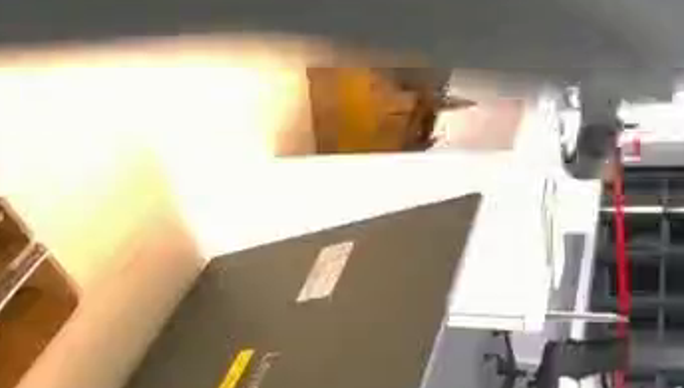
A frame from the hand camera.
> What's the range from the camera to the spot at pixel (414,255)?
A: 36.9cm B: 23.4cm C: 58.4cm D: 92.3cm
C
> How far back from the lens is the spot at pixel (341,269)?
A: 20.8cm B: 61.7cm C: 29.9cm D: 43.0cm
B
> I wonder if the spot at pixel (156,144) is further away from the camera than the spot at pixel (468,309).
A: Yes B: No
B
